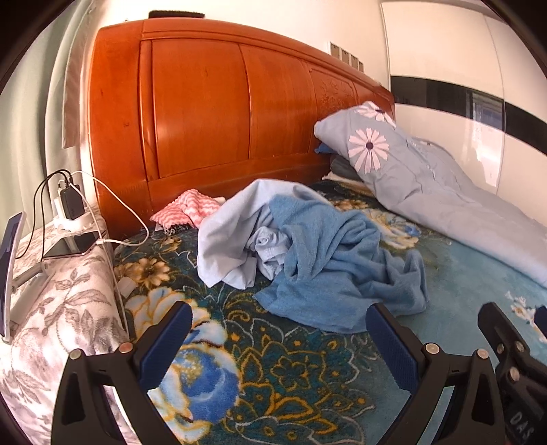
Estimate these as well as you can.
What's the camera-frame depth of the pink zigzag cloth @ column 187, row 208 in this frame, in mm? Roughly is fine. 419 mm
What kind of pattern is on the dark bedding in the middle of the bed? large flowers and vines
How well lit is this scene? The room is brightly and fairly evenly lit, with the bedding easy to see.
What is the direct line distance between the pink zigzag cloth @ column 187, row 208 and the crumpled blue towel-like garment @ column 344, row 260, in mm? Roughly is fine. 336 mm
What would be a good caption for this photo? Crumpled clothes lie on a floral bed beside a glossy reddish-orange headboard.
